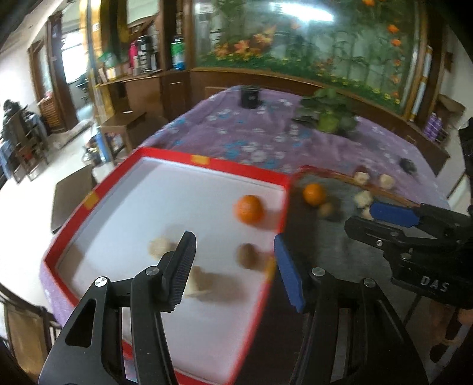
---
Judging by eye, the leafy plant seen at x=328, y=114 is 372 mm from the camera.
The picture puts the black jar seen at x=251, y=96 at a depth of 461 mm.
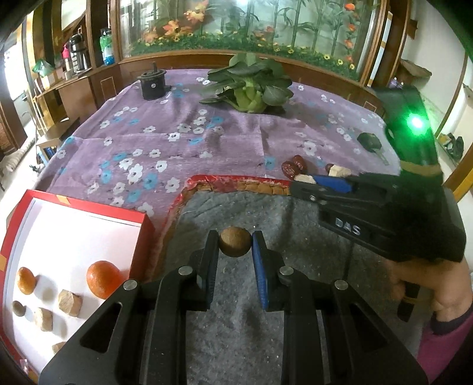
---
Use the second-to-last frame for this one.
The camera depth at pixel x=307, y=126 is 424 mm.
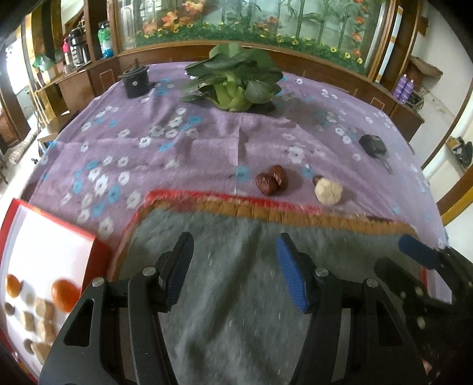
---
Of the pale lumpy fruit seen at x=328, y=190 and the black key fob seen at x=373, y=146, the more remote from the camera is the black key fob.
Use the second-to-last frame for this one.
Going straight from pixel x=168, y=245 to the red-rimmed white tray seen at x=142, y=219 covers 34 mm.
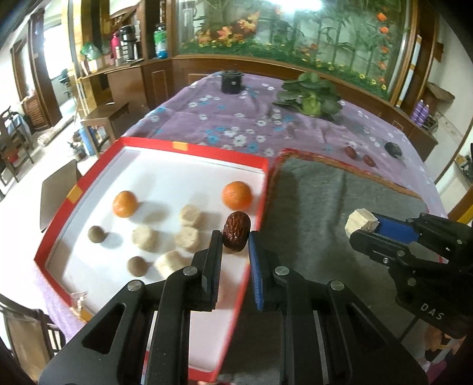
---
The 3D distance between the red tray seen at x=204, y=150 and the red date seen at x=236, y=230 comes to 171 mm.
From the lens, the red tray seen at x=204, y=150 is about 259 mm away.
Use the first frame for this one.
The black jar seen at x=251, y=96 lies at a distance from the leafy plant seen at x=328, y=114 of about 219 mm.
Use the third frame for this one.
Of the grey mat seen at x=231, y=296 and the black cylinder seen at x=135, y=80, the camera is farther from the black cylinder.
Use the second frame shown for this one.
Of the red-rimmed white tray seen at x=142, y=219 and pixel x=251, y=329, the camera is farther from the red-rimmed white tray seen at x=142, y=219.
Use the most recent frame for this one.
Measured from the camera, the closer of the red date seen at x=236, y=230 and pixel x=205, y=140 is the red date seen at x=236, y=230.
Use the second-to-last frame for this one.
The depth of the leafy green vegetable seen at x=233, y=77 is 237 mm.
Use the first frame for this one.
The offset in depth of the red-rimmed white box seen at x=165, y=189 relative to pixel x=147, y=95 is -980 mm.
